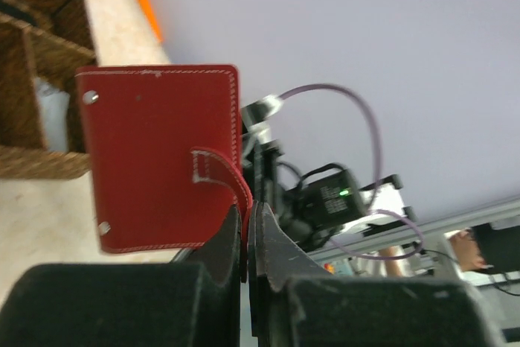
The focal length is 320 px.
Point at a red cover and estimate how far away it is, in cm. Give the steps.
Pixel: (161, 121)
Opposite edges: (155, 66), (176, 247)
Size in pixels = √((176 - 155)² + (247 - 66)²) = 182 px
Actual size ≈ 10.3 cm
Distance = focal length × actual size / size in pixels = 320 × 10.3 / 182 = 18.1 cm
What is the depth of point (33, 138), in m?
0.330
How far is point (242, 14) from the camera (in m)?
0.720
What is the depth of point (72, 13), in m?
0.459
